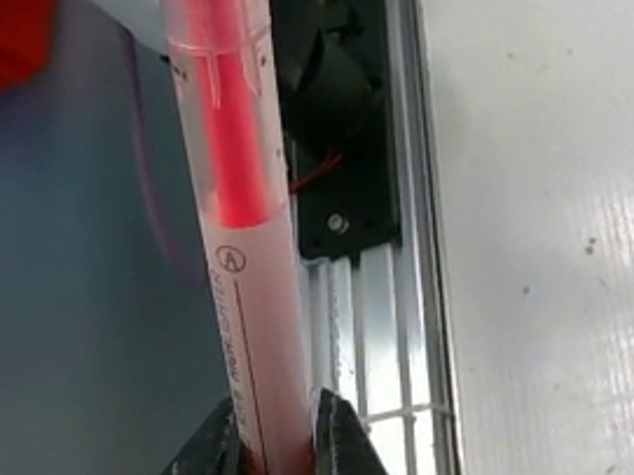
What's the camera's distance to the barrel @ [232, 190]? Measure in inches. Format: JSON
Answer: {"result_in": 3.7}
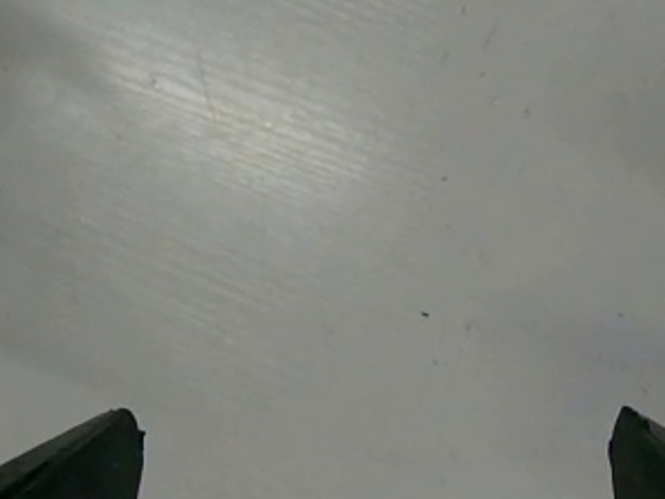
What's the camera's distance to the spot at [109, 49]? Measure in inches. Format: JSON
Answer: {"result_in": 11.4}
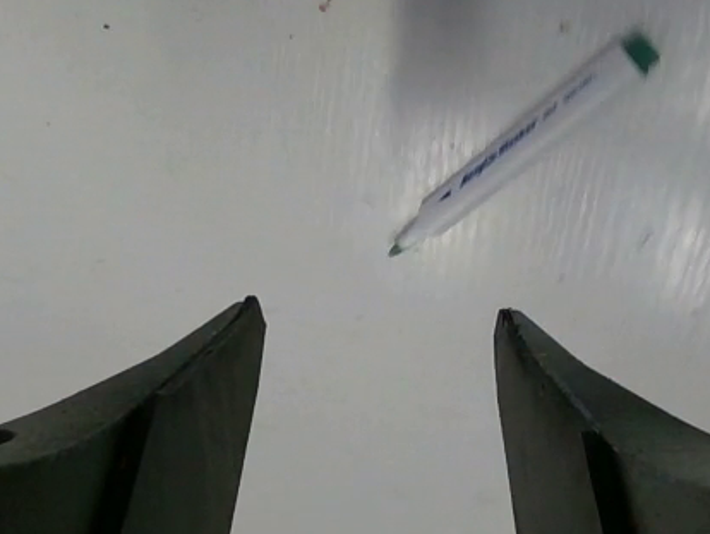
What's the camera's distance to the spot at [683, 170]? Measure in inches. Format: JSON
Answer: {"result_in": 8.2}
